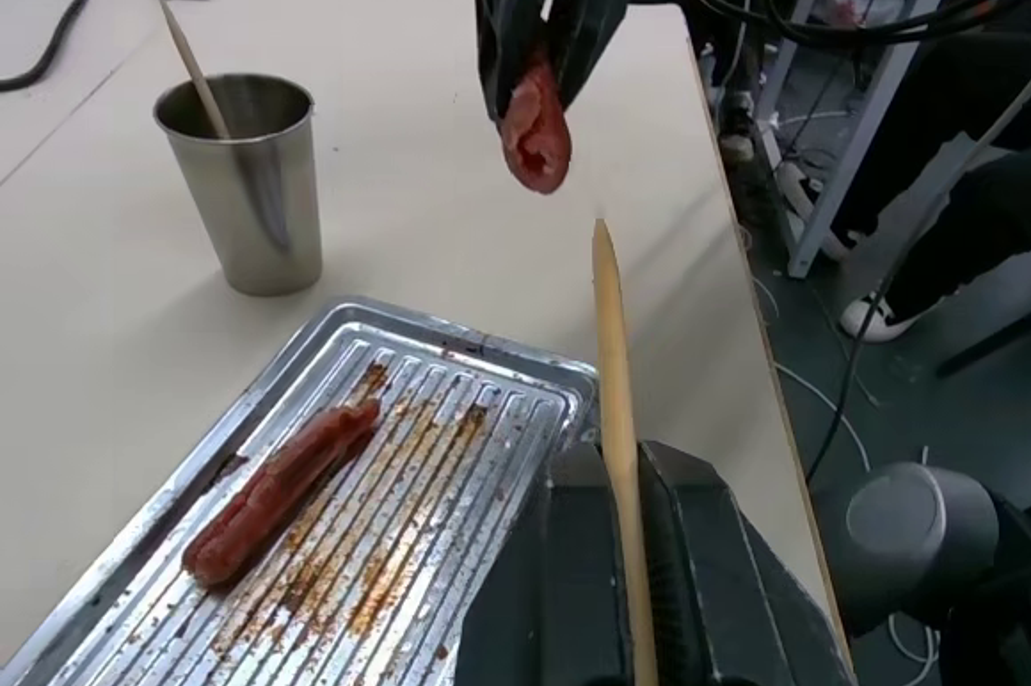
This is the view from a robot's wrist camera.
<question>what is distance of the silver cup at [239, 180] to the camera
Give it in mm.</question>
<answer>296</answer>
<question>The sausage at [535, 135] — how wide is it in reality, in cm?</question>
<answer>1.7</answer>
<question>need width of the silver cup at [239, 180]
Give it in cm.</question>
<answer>5.2</answer>
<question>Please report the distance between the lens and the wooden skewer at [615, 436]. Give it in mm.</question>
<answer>97</answer>
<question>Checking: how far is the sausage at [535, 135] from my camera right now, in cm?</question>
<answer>17.2</answer>
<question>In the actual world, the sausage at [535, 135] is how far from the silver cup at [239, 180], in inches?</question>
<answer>7.2</answer>
